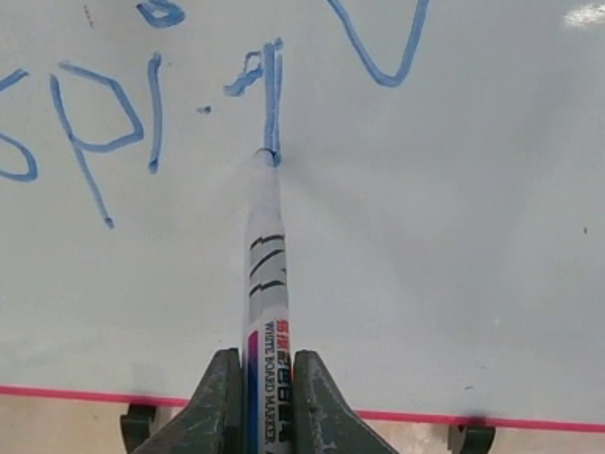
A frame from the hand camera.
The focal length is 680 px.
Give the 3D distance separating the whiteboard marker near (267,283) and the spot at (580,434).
25.0cm.

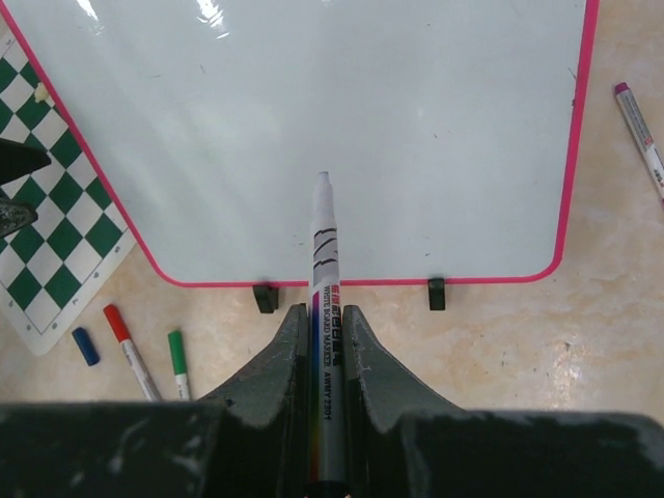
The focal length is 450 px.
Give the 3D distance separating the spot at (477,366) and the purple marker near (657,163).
21.5cm.

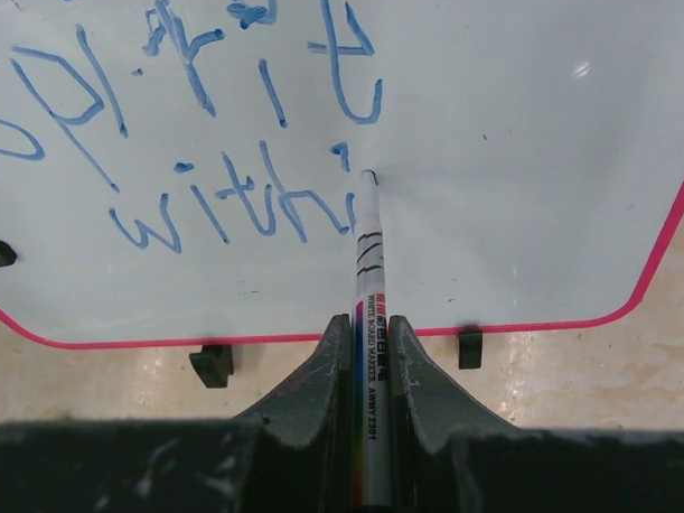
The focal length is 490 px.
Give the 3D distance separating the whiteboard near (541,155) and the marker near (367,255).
7.5cm.

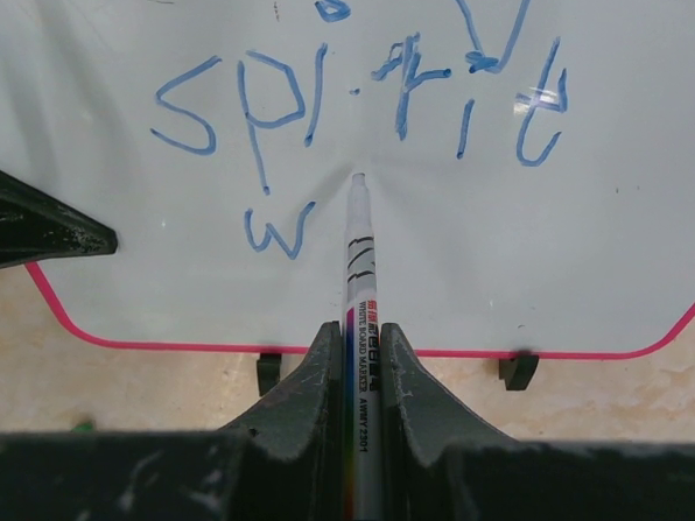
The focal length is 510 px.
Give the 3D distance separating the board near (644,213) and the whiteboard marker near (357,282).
14.6cm.

